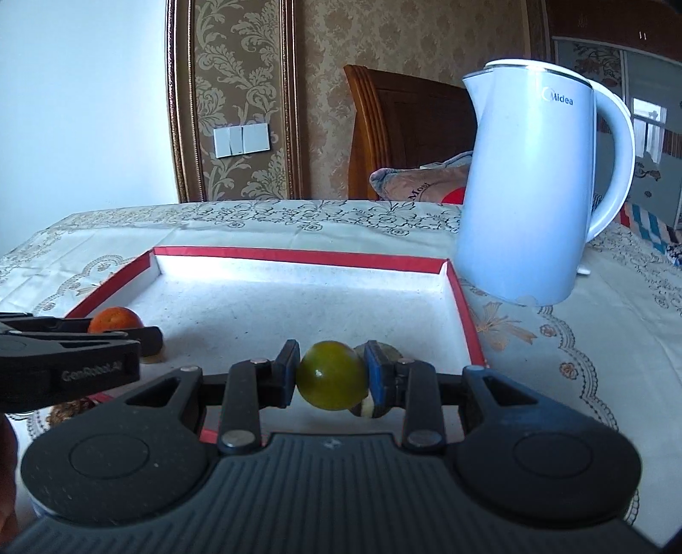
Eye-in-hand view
Seen from the camera, which is farther off, the spot at (408, 103) or the spot at (503, 154)?
=> spot at (408, 103)
camera distance: the spot at (252, 225) less than the spot at (507, 342)? (yes/no)
=> No.
What depth does the camera see the spot at (439, 260) at, in m? No need to be exact. Just the number.
=> 0.28
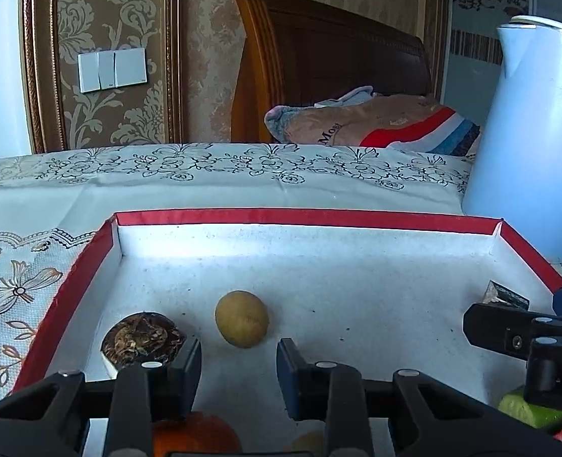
Seen from the camera, which is farther off, the spot at (541, 161) or the spot at (67, 106)?
=> spot at (67, 106)
camera distance: the spot at (90, 30) less than the spot at (116, 259)? (yes/no)
=> No.
What depth does the camera see the spot at (399, 320) at, in m? No need to be exact. Just the number.
=> 0.22
